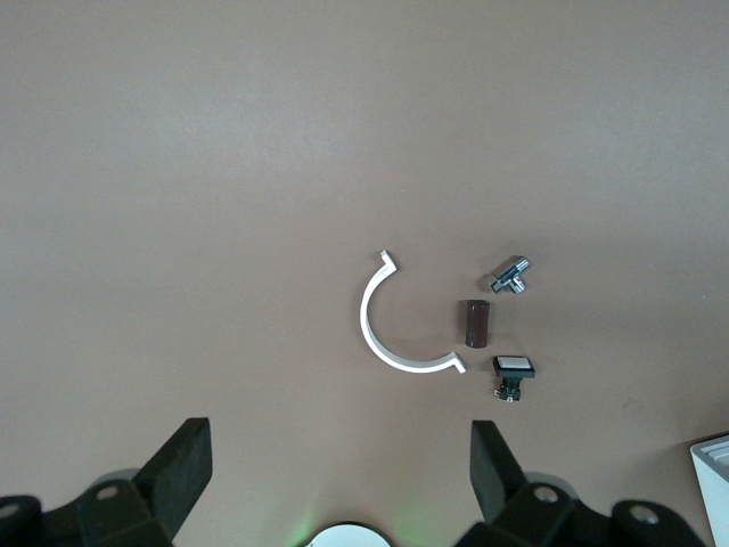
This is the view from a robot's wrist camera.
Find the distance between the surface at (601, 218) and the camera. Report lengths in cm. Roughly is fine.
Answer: 57
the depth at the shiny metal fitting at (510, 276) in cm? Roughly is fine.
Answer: 58
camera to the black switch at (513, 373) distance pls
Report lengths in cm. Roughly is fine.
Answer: 59
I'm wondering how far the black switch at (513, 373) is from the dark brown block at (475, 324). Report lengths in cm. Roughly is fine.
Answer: 8
